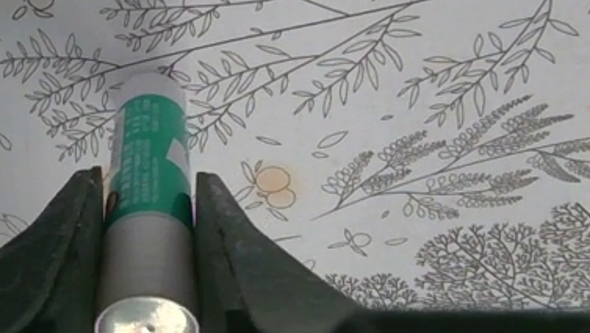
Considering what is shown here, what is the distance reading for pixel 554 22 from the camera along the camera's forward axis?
184 mm

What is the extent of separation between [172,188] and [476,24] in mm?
94

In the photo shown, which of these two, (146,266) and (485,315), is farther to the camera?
(146,266)

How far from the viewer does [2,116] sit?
0.185m

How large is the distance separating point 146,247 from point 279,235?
0.334ft

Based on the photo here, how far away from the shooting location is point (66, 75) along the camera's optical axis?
0.179 metres

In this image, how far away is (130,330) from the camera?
0.114m

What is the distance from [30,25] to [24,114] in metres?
0.029

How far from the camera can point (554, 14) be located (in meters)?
0.183

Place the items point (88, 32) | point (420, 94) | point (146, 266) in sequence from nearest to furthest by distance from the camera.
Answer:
point (146, 266), point (88, 32), point (420, 94)

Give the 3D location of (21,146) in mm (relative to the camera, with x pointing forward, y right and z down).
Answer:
(191, -82, -6)

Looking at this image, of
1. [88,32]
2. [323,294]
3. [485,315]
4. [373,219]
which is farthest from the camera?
[373,219]

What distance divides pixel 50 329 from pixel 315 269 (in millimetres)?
145

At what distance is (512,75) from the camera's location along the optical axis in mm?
193

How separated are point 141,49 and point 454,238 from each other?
0.115 metres

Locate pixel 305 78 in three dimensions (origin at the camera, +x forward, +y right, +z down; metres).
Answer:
(0.187, 0.002, -0.024)

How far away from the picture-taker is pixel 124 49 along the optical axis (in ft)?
0.578

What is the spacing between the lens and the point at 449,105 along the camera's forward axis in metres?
0.196

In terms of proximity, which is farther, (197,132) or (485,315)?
(197,132)

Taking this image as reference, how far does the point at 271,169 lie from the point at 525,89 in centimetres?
7.2

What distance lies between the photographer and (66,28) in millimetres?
171

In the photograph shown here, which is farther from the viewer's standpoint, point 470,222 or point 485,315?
point 470,222

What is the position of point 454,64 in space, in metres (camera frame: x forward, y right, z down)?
(0.189, 0.041, -0.027)
